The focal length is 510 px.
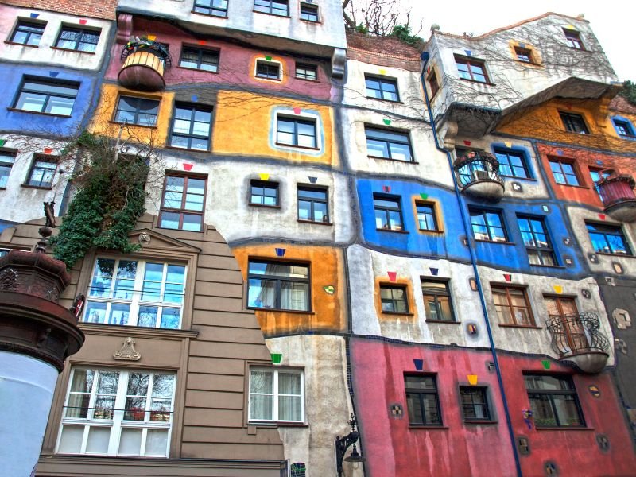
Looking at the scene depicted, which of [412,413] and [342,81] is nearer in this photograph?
[412,413]

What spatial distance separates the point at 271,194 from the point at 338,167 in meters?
2.55

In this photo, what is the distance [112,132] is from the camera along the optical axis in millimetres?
15219

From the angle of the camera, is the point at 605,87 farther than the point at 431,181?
Yes

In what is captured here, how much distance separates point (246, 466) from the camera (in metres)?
10.9

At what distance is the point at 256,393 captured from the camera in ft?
39.8

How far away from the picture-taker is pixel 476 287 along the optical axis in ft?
50.8

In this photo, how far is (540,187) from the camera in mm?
18750

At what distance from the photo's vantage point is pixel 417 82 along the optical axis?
20.6 m

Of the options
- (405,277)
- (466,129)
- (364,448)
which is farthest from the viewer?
(466,129)

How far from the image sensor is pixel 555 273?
16.6 meters

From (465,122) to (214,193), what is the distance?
9.81 meters

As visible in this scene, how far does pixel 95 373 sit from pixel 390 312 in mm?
7580

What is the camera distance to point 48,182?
14.0 metres

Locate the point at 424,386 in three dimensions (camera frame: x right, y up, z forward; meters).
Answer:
(2.81, -3.90, 13.45)

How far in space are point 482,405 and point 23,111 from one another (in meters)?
15.4

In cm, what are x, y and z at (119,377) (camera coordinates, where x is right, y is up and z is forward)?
(-443, -310, 1142)

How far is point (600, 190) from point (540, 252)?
14.9 ft

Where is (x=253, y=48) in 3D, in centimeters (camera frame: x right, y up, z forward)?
(-242, 710, 1905)

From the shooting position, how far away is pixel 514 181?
18.5 meters

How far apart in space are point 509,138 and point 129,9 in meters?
14.7

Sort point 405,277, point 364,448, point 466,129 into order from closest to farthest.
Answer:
point 364,448 < point 405,277 < point 466,129

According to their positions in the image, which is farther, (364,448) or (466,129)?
(466,129)
